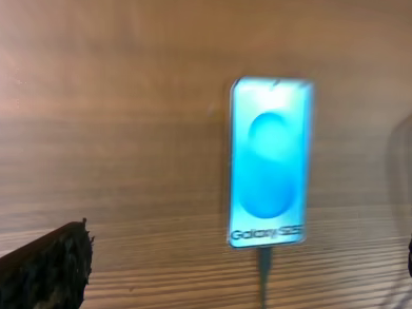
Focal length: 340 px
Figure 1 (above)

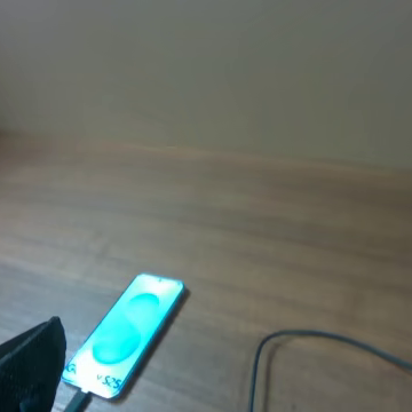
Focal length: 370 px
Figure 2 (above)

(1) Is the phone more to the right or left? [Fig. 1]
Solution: Right.
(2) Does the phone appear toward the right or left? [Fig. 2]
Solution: Left.
